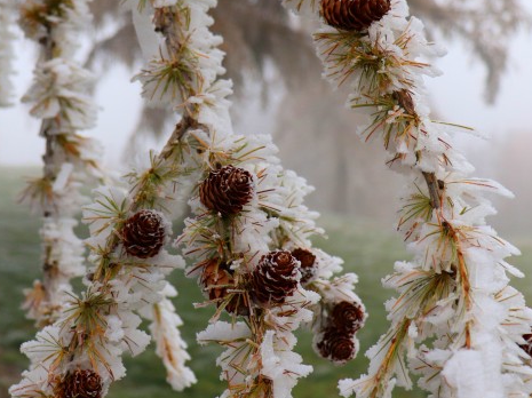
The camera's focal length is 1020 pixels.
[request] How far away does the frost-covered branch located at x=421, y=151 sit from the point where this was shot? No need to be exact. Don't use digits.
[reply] Four hundred twenty-three millimetres
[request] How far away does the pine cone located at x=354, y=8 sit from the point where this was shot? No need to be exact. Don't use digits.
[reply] Four hundred thirty-seven millimetres
